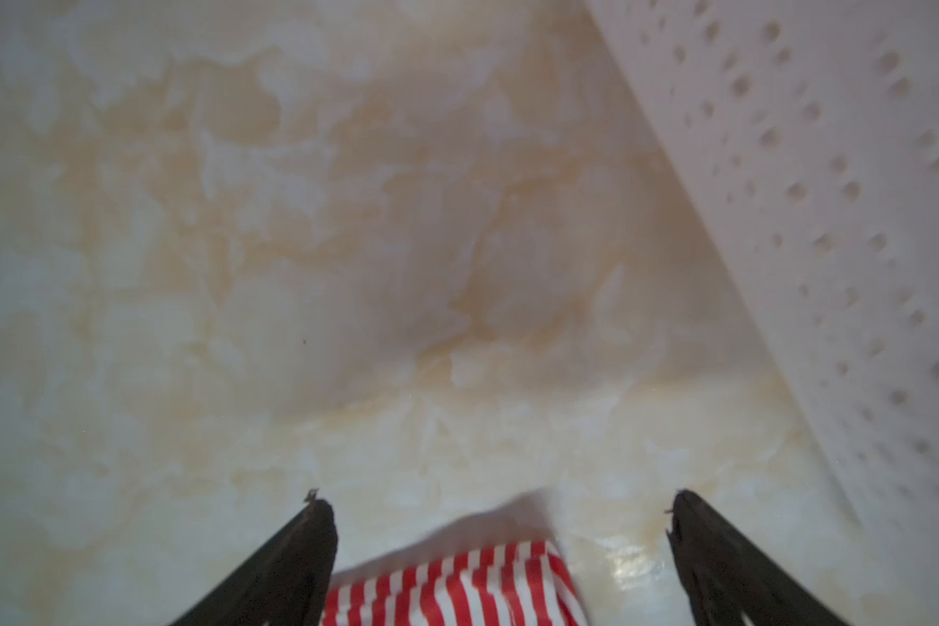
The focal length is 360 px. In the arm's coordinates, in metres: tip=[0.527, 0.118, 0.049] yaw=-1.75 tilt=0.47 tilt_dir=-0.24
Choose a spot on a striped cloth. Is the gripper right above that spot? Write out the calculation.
Striped cloth: pixel (493, 596)
Going straight down, the gripper lands at: (505, 470)
Gap right in the picture ≈ -0.004 m
Gap up in the picture ≈ -0.041 m
Picture right, in the arm's axes = (cos(yaw), sin(yaw)) = (cos(-1.75), sin(-1.75)) = (-0.178, -0.984)
Picture up, in the arm's axes = (-sin(yaw), cos(yaw)) = (0.984, -0.178)
Move = gap right × picture right + gap up × picture up = -0.004 × (-0.178, -0.984) + (-0.041) × (0.984, -0.178) = (-0.040, 0.011) m
Target = tip + move = (0.527, 0.118) + (-0.040, 0.011) = (0.487, 0.129) m
Length of the move = √((-0.040)² + 0.011²) = 0.041 m
Lined up (within 0.02 m)? 0.041 ≥ 0.02, so no
